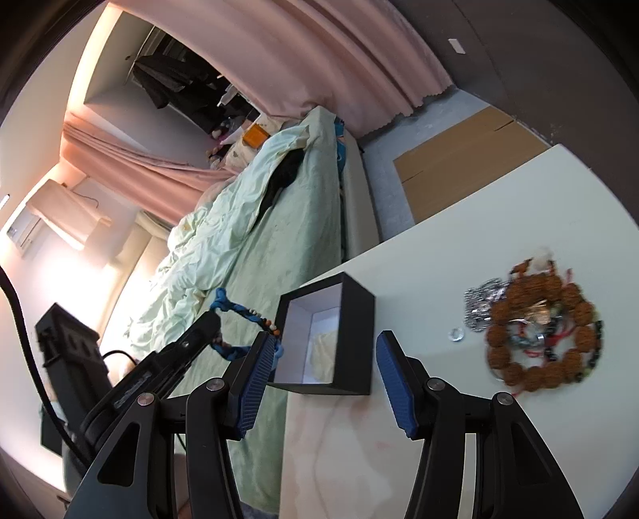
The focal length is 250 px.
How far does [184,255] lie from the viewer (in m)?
1.16

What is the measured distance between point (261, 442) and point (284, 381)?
0.12 m

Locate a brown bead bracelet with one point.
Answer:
(538,331)

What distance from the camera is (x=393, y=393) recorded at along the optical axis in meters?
0.08

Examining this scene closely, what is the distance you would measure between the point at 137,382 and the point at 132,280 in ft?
7.38

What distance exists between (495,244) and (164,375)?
0.29 m

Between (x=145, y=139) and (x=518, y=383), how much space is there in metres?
2.50

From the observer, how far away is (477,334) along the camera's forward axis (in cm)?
17.3

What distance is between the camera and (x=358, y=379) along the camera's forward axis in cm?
21.1

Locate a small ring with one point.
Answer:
(456, 334)

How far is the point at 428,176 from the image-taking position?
945 millimetres

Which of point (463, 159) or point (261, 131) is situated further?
point (261, 131)

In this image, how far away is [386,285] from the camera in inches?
10.79

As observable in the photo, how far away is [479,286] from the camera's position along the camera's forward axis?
0.624ft

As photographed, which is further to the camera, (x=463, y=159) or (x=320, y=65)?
(x=320, y=65)

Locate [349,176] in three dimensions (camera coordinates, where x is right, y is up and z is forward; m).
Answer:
(0.102, 0.381, 0.893)

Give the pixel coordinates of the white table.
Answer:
(519, 220)

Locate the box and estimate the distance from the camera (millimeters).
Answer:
(352, 319), 229 millimeters

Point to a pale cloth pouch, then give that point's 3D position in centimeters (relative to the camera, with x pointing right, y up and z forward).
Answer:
(323, 351), at (0.1, -9.2, 28.6)

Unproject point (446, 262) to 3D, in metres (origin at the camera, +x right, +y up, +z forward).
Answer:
(0.126, 0.013, 0.229)

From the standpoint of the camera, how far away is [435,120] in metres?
1.09
